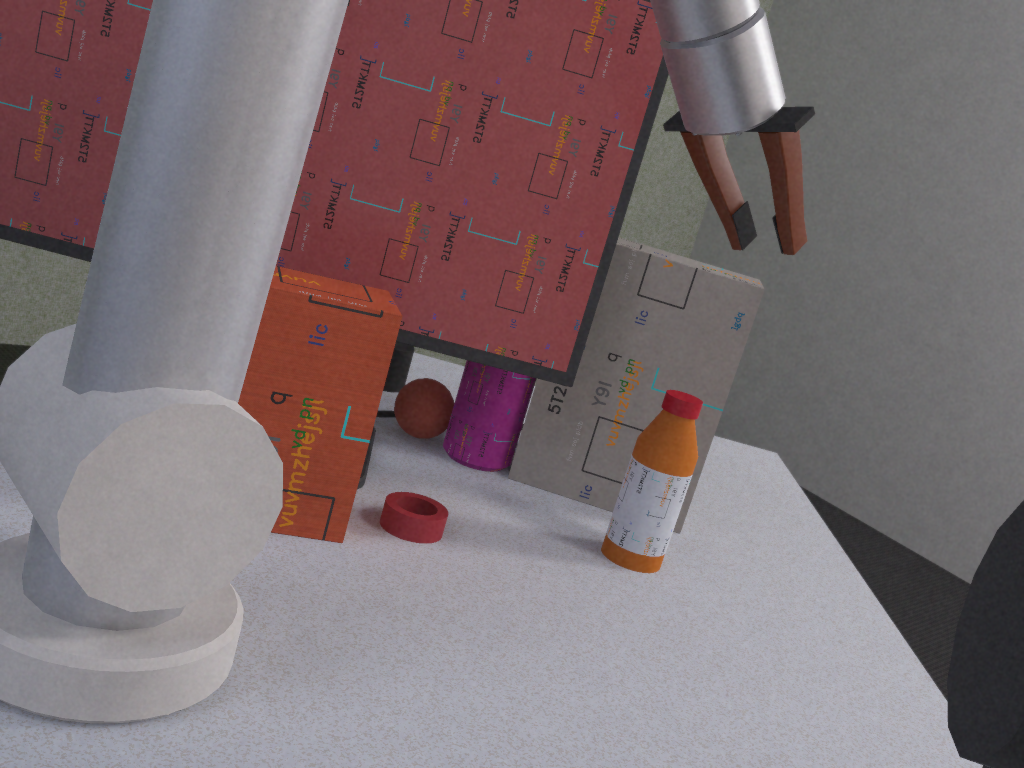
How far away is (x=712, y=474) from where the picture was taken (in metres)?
1.213

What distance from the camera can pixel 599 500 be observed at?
3.306ft

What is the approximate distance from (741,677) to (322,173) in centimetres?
49.3

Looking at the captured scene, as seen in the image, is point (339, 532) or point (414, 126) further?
point (414, 126)

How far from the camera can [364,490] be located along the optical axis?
2.937 ft

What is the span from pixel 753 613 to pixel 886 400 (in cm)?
320.5

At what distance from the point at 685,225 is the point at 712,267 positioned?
12.028 ft

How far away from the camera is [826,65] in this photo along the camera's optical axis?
4174 millimetres

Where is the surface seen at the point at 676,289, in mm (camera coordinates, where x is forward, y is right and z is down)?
(957, 140, -81)

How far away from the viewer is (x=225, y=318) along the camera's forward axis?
0.517 metres

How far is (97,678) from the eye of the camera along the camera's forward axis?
0.517m

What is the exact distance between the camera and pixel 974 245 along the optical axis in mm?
3664

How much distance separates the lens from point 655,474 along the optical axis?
872mm

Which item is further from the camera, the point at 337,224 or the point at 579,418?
the point at 579,418

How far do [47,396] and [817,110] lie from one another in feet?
13.257

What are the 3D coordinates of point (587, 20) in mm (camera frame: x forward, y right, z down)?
(867, 58, -281)

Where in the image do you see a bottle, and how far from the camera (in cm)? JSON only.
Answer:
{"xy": [654, 486], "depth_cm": 87.4}

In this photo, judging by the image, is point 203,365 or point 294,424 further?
point 294,424
